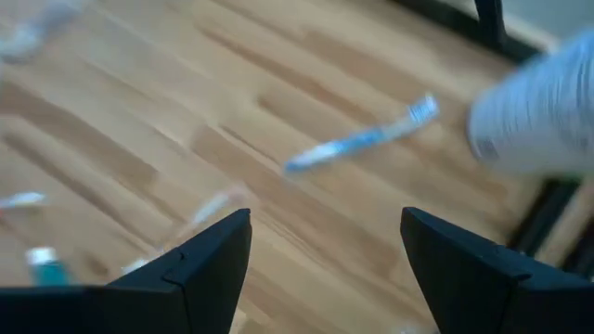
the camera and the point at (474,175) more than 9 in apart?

yes

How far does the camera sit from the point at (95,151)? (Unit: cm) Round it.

About 40 cm from the camera.

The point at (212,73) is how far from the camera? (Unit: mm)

It's roughly 380 mm from the lens.

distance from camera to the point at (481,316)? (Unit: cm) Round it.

Depth: 7 cm.

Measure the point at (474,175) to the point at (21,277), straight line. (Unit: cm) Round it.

I get 60 cm.

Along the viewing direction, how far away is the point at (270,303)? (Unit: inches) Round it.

Estimated at 14 in.

